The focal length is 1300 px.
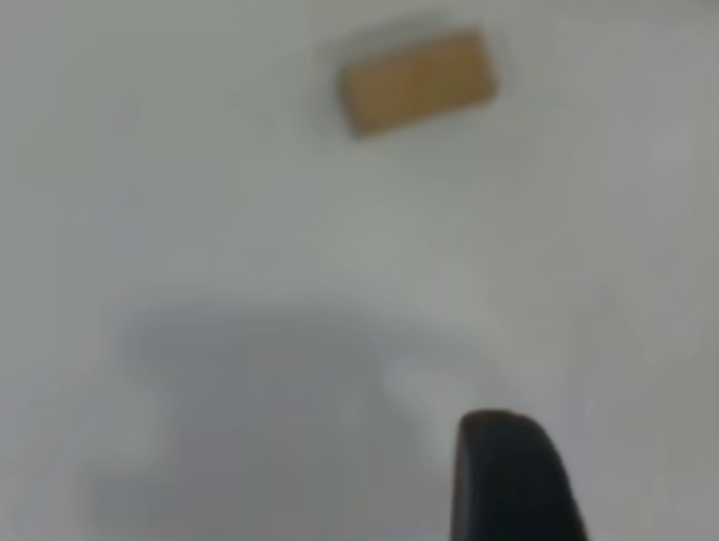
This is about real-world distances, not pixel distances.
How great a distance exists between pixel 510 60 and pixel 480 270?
0.306ft

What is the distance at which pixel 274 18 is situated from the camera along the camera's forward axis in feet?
1.874

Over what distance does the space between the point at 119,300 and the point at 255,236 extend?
0.066 metres

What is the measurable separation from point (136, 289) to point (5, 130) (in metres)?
0.093

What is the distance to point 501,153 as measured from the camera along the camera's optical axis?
0.569 metres

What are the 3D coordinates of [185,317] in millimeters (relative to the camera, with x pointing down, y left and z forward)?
(21, 76, 563)

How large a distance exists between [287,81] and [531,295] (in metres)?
0.141

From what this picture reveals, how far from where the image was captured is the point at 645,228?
0.568 m

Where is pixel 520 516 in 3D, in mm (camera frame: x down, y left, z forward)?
(20, -13, 106)

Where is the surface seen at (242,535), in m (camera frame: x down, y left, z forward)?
(0.113, 0.050, 0.558)

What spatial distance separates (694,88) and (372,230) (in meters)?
0.151

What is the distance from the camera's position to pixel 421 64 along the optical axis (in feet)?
1.764

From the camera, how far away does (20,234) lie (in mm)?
565

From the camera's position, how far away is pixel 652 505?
561 mm

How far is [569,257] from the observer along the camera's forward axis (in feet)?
1.860

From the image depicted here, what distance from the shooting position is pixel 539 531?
0.104 m

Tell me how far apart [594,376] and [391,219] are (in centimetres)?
10.8

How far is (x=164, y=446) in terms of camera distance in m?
0.560
